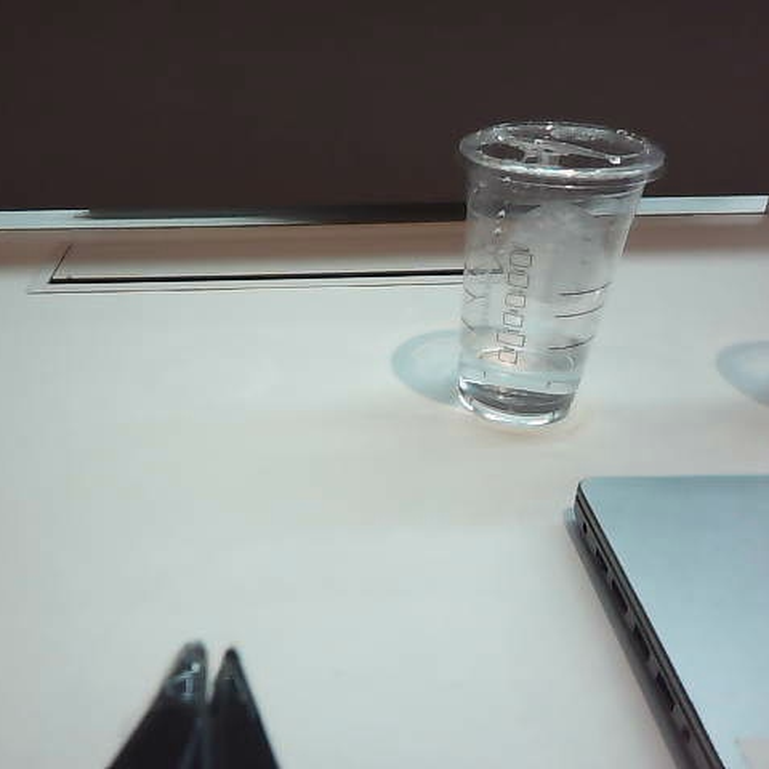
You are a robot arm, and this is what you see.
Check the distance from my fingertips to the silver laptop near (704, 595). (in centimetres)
24.9 cm
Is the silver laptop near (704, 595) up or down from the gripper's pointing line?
down
